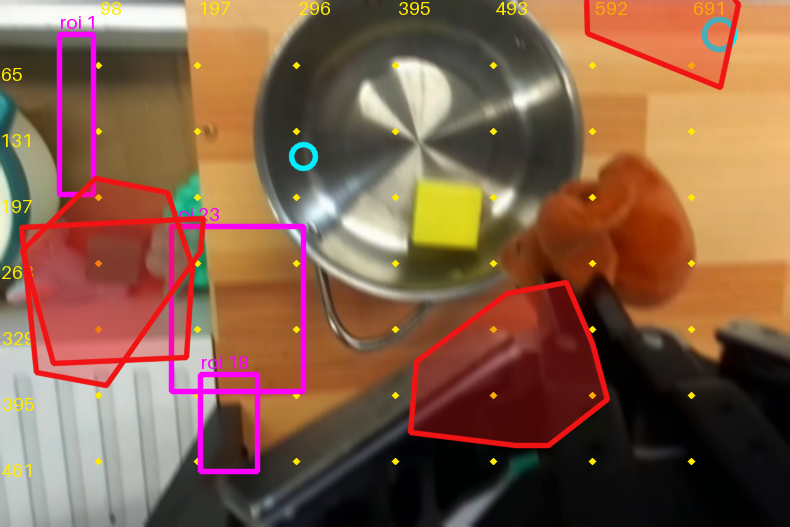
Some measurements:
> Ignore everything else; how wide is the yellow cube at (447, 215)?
Measured across, the yellow cube at (447, 215) comes to 32 mm.
